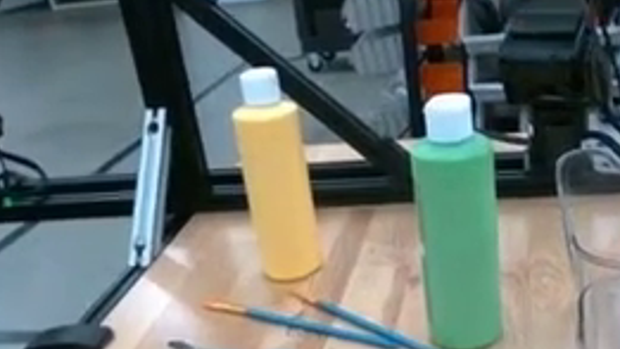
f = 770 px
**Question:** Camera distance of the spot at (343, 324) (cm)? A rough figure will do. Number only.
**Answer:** 54

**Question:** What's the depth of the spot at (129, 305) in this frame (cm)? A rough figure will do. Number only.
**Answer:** 63

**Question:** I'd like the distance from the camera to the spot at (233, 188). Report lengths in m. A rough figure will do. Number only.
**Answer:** 0.79

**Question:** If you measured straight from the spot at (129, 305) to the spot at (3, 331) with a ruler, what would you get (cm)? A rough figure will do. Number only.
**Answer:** 193

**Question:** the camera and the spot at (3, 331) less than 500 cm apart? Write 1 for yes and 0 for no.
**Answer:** 1

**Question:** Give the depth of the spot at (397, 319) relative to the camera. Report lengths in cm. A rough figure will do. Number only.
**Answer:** 54

